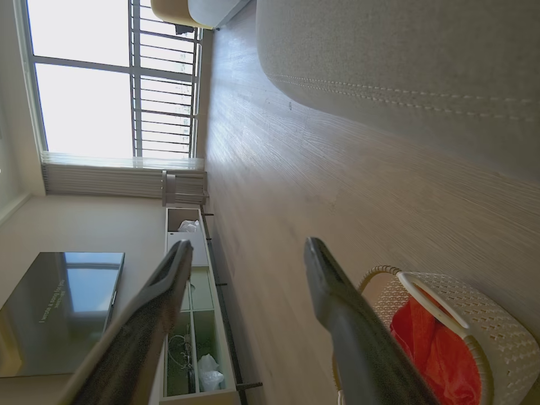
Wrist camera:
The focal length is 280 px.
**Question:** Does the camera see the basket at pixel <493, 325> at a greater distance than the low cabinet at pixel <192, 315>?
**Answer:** no

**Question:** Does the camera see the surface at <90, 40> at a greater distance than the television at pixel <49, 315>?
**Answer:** yes

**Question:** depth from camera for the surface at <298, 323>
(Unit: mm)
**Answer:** 1033 mm

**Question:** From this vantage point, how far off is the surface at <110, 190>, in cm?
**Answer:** 339.8 cm

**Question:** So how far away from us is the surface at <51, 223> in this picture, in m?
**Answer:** 2.737 m

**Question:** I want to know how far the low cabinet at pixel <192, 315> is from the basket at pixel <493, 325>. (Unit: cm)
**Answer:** 156.7 cm

